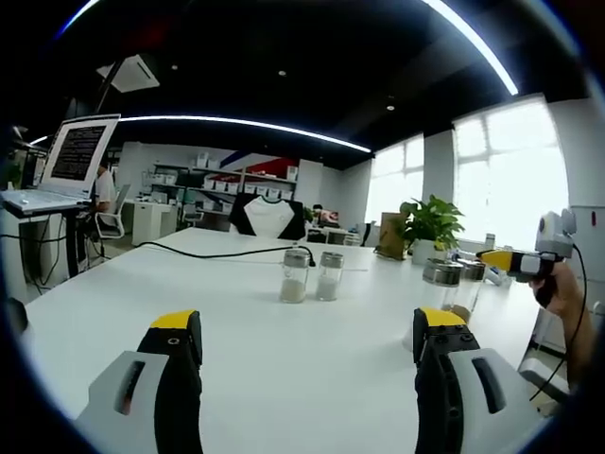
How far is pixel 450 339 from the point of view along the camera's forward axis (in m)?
0.066

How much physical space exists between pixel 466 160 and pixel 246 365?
3.111 meters

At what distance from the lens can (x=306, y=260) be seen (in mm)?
343

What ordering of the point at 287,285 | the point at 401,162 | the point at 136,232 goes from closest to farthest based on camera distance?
the point at 287,285 < the point at 136,232 < the point at 401,162

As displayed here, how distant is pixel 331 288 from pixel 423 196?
3.081 meters

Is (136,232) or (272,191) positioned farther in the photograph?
(272,191)

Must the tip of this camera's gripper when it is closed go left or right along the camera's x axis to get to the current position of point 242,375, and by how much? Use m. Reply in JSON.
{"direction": "left", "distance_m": 0.059}

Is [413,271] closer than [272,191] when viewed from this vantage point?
Yes

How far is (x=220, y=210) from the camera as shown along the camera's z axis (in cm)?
478.9

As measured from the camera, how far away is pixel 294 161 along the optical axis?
5273 millimetres

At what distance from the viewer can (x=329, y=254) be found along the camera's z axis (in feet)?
1.233

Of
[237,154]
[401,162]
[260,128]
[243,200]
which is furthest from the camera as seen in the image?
[237,154]

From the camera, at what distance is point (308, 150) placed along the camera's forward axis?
5.287m

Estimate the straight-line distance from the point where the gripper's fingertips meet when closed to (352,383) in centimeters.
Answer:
11.2

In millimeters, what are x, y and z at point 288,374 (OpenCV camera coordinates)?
(-20, 142, 153)

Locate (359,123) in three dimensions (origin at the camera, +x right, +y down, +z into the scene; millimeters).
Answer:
(944, -1908, 3319)

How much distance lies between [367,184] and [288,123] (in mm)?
2239

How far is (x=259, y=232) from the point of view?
117.8 cm

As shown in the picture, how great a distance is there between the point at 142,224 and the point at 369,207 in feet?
14.566

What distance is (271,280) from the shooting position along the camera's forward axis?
43.6 cm

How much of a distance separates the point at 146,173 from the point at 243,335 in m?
5.854

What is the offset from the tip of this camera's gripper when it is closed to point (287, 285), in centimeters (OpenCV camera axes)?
(-3.4, 5.2, 20.9)

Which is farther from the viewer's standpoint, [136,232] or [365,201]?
[365,201]

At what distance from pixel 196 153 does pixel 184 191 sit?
1879 millimetres

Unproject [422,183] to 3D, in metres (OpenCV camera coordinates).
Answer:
(1.879, -0.709, 2.908)

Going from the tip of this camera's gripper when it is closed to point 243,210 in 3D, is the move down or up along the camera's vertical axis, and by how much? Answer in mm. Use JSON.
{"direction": "up", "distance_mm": 143}

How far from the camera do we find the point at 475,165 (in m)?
1.898
